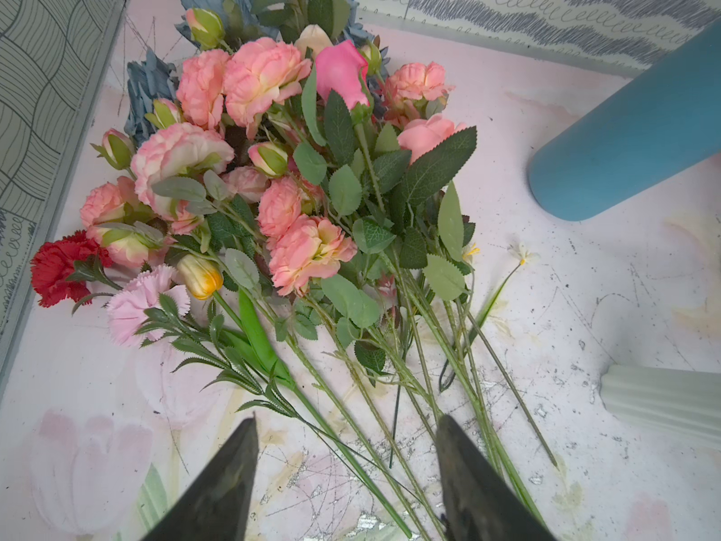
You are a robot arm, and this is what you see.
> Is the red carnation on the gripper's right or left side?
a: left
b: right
a: left
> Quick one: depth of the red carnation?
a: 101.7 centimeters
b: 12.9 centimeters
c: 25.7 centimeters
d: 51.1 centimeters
c: 25.7 centimeters
